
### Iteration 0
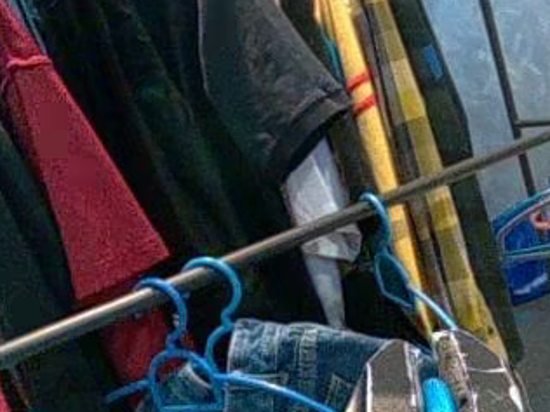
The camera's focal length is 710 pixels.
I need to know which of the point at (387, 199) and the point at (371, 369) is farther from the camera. The point at (387, 199)
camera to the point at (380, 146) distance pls About 80.2 cm
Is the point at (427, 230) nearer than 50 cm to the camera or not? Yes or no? No
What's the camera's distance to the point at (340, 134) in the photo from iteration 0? About 76.9 cm

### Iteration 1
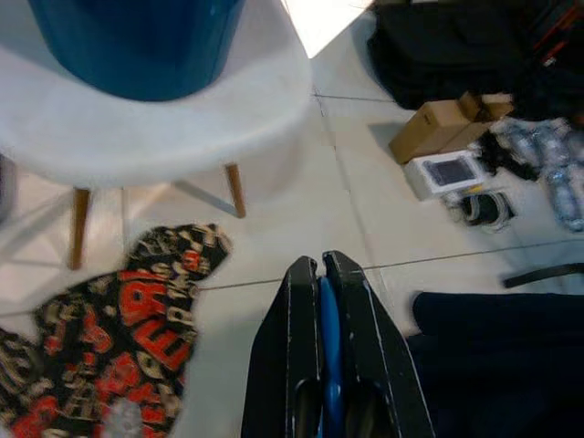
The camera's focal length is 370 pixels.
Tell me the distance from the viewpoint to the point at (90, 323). About 63.5 cm
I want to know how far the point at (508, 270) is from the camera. About 107.0 cm

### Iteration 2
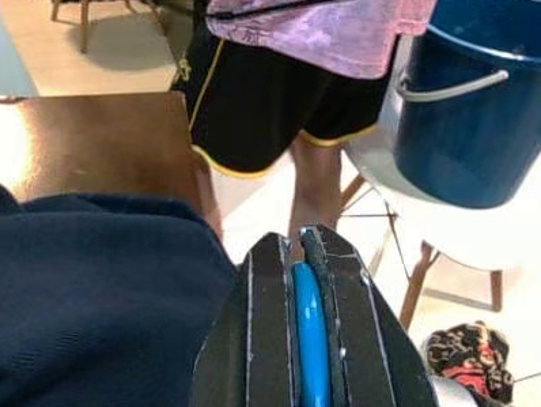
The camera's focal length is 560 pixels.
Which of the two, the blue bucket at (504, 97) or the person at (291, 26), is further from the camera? The blue bucket
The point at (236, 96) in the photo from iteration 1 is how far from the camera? About 51.5 cm
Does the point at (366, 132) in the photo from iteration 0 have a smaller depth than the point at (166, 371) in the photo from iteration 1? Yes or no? No
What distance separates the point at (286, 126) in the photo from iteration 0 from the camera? About 74.0 cm
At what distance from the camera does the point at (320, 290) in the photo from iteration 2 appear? About 8.4 cm
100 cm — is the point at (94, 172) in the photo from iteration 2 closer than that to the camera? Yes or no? Yes
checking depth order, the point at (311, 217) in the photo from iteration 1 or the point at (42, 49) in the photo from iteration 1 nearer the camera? The point at (42, 49) in the photo from iteration 1
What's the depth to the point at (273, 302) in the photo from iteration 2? About 8.1 cm
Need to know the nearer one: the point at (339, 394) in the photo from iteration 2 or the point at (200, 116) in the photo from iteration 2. The point at (339, 394) in the photo from iteration 2
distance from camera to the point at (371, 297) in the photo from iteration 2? About 8.3 cm
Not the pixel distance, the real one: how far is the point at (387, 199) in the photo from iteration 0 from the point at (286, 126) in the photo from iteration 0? About 12.8 cm
